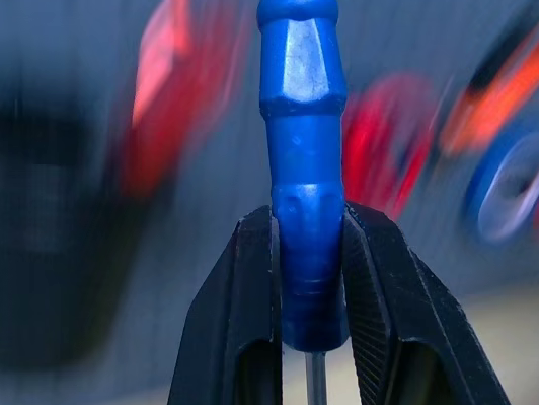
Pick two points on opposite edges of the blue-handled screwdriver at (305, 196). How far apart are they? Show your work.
Actual size ≈ 1.7 cm
Edges: (272, 197), (342, 195)
Apparent size = √((342 - 272)² + (197 - 195)²) = 70 px
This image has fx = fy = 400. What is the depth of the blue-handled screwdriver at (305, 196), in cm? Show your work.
Depth = focal length · actual size / apparent size = 400 · 1.7 / 70 = 9.7 cm
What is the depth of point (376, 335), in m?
0.066
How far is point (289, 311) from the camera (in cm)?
9.6
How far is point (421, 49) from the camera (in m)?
0.314
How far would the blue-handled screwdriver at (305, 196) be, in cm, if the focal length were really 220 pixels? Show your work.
Depth = focal length · actual size / apparent size = 220 · 1.7 / 70 = 5.3 cm
